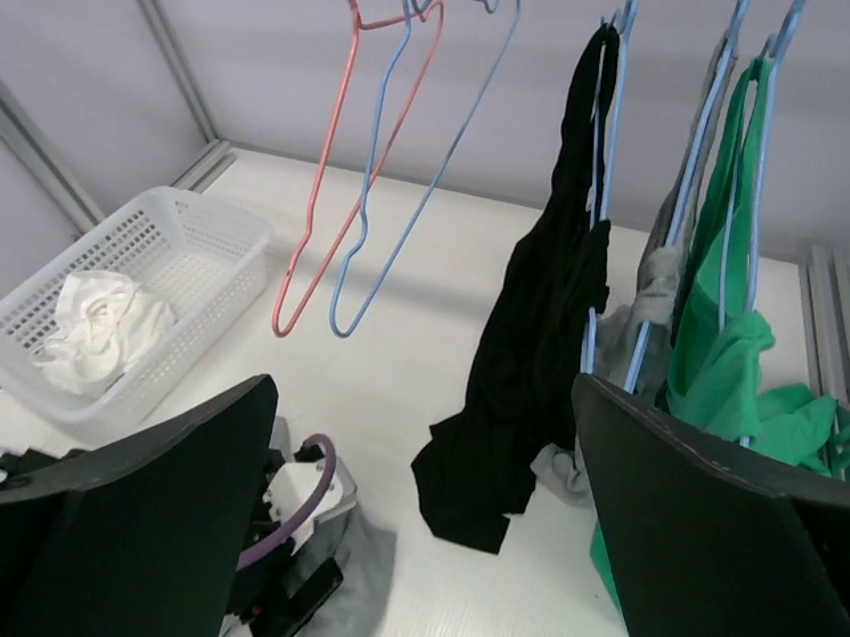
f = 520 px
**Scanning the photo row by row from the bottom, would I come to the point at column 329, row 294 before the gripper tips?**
no

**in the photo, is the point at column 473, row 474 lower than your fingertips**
yes

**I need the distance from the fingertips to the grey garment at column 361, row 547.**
443 mm

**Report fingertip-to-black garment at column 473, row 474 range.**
433 mm

